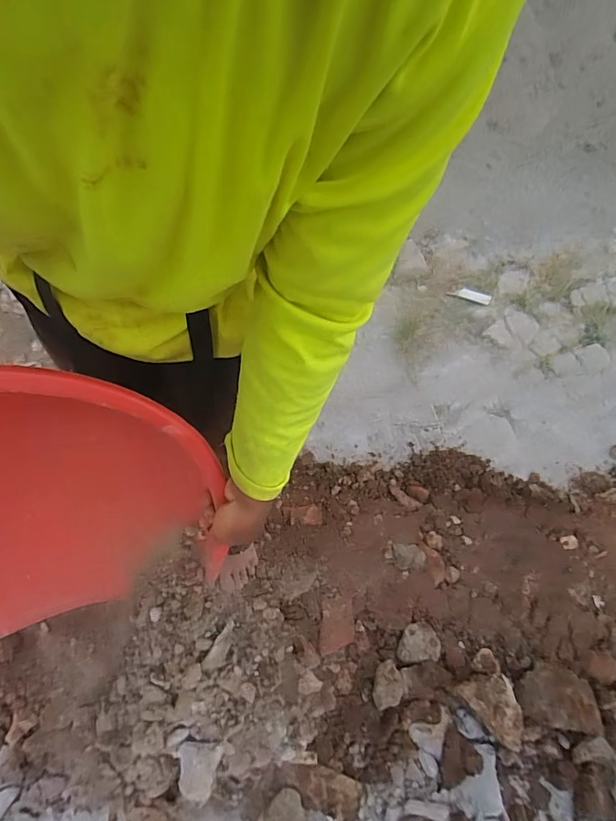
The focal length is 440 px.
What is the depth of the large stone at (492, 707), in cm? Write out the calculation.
Endpoints: (464, 681), (520, 748)
Real span: about 18.2 cm
Apparent span = sqrt((520 - 464)^2 + (748 - 681)^2) = 87 px
Distance from the camera = focal length * real span / apparent span = 440 * 18.2 / 87 = 92.0 cm
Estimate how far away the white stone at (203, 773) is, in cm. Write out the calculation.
Endpoints: (200, 742), (200, 805)
Real span: about 9.1 cm
Apparent span = 805 - 742 = 63 px
Distance from the camera = focal length * real span / apparent span = 440 * 9.1 / 63 = 63.6 cm
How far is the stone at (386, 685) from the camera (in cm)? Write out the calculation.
Endpoints: (388, 659), (388, 708)
Real span: about 10.5 cm
Apparent span = 708 - 659 = 49 px
Distance from the camera = focal length * real span / apparent span = 440 * 10.5 / 49 = 94.3 cm
